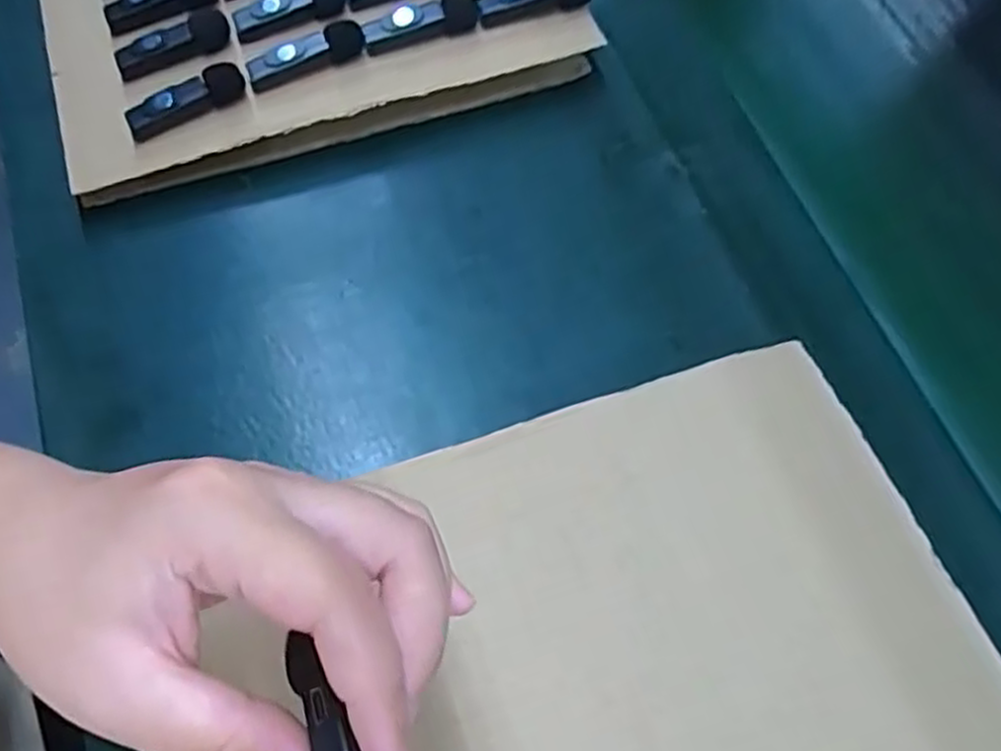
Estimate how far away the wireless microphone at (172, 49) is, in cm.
42.8
